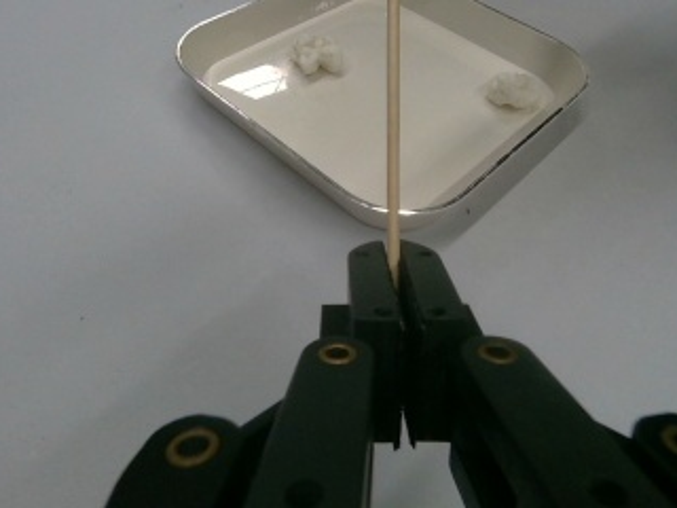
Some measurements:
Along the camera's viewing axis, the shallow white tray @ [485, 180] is 167 millimetres out.
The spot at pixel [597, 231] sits 180 millimetres from the camera.
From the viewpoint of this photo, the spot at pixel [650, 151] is 209 millimetres away.
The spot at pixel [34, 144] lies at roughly 190 millimetres from the camera.
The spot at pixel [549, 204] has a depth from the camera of 187 millimetres.
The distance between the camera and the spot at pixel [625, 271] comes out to 169 millimetres.
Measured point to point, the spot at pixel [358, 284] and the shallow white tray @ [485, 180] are 99 millimetres apart.
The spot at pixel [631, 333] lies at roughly 155 millimetres from the camera.
